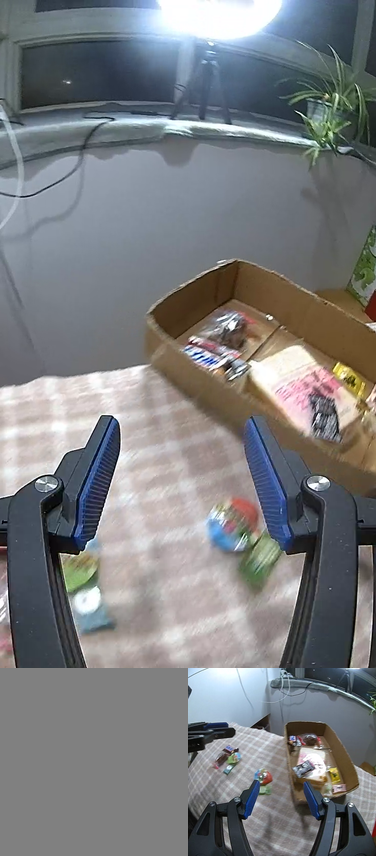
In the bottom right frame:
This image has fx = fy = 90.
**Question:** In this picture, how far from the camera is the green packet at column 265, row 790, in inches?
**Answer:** 8.4 inches.

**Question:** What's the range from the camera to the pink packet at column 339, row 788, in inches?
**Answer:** 7.8 inches.

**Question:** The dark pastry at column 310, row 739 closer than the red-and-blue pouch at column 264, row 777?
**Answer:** No.

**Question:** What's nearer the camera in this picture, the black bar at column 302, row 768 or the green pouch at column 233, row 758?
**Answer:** The black bar.

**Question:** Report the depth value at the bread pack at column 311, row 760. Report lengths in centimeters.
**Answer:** 21.0 centimeters.

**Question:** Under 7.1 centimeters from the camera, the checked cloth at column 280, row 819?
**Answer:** No.

